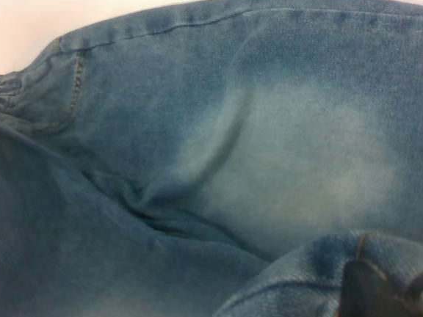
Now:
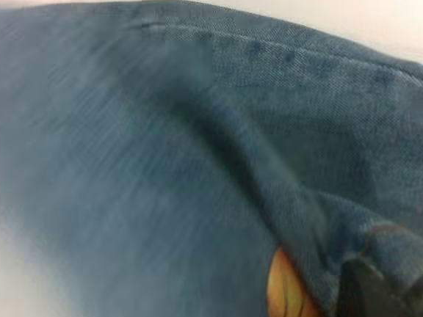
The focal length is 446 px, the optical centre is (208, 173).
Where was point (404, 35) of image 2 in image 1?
out of view
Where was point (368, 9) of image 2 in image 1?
out of view
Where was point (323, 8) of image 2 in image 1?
out of view
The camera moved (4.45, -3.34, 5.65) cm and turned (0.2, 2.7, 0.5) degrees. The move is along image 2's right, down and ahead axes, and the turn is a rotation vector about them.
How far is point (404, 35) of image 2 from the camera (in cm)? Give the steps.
Match in image 1: out of view, so can't triangulate
Depth ≈ 22.4 cm
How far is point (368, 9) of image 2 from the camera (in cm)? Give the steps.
Match in image 1: out of view, so can't triangulate
Depth ≈ 23.4 cm
